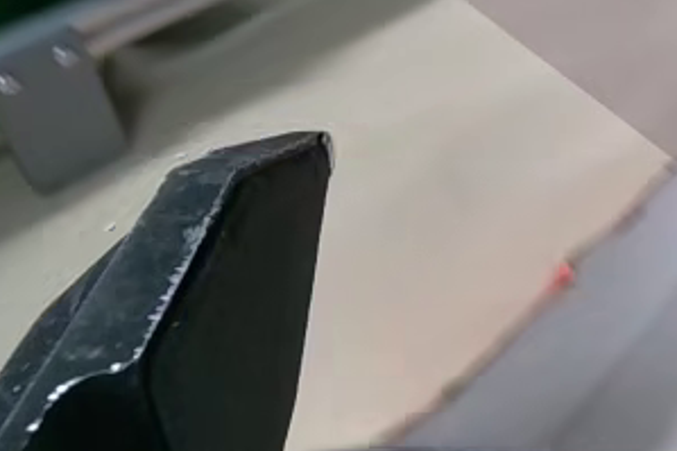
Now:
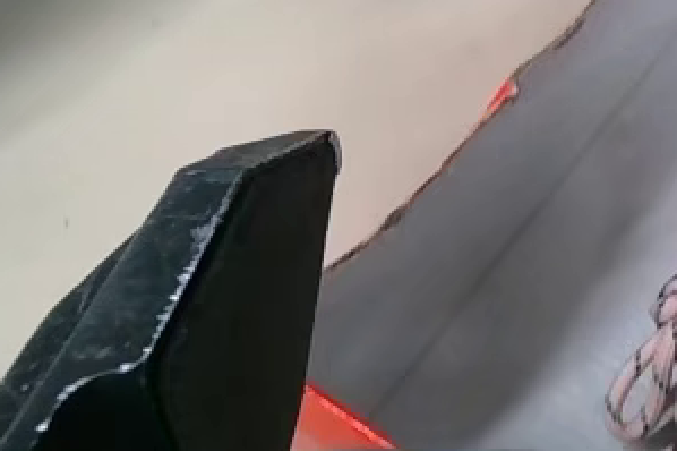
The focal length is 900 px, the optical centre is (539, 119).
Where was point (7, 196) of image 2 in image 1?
hidden
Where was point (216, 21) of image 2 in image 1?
hidden
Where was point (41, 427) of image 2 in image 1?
on the gripper
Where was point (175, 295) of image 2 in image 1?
on the gripper
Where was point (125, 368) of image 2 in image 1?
on the gripper
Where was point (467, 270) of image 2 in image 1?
out of view
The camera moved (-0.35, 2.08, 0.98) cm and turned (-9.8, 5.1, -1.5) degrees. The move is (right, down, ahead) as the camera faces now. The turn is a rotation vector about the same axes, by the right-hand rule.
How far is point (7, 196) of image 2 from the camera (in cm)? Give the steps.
Same point in image 1: hidden, so can't triangulate
Estimated depth ≈ 28.7 cm
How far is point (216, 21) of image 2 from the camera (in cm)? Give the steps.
Same point in image 1: hidden, so can't triangulate
Estimated depth ≈ 34.5 cm
